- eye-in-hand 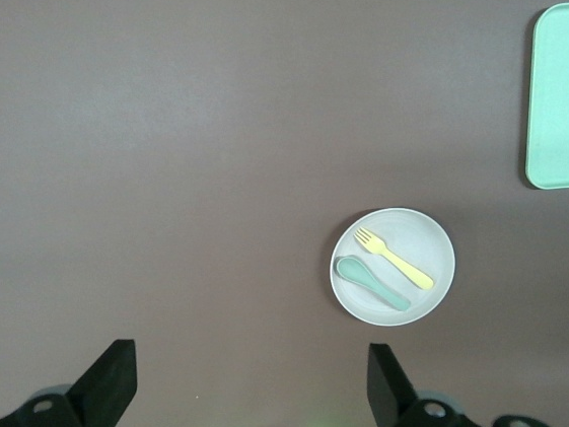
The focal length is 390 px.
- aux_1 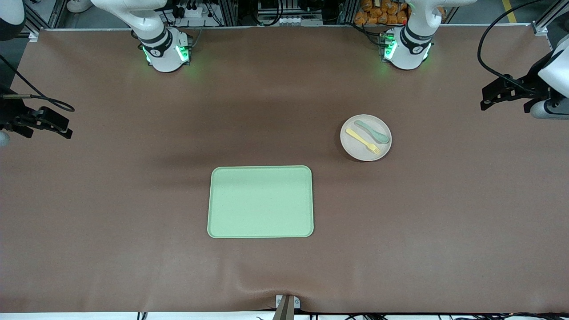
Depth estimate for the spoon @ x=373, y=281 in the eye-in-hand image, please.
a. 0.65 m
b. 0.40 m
a. 0.65 m
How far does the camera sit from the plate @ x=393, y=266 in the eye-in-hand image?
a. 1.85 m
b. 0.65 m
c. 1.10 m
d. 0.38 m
b. 0.65 m
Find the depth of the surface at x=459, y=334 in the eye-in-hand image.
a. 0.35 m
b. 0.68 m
b. 0.68 m
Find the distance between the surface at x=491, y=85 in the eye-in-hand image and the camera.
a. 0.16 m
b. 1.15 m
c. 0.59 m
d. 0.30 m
c. 0.59 m
